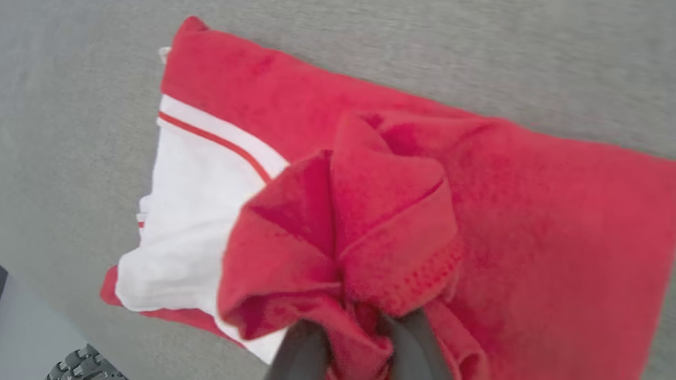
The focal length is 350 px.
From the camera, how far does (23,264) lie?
310 mm

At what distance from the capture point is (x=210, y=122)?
0.595ft

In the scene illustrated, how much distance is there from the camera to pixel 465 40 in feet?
0.529

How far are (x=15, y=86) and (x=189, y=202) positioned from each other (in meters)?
0.275

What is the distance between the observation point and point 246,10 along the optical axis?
0.213m

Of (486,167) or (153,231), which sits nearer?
(486,167)

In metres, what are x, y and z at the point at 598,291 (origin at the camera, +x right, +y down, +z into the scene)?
(0.097, 0.038, 0.123)

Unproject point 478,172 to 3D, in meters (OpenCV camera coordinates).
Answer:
(0.056, -0.007, 0.138)

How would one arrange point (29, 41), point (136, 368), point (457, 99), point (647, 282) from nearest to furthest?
point (647, 282) < point (457, 99) < point (136, 368) < point (29, 41)

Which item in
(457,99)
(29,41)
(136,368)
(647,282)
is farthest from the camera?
(29,41)

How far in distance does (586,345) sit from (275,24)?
0.215m

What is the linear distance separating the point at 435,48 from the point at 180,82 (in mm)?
131

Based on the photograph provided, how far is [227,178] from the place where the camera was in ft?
0.576

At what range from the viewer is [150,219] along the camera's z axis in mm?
190

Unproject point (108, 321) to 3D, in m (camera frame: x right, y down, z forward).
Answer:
(-0.166, 0.096, 0.253)

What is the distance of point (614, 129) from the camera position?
135 mm

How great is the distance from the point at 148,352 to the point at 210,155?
15.2 centimetres

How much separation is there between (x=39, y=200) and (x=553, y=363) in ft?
1.233

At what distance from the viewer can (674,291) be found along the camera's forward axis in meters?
0.120

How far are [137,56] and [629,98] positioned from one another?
28.6 centimetres

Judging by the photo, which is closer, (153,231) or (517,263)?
(517,263)

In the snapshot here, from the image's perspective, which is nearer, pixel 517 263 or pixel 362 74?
pixel 517 263

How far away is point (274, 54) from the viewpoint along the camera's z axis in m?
0.178
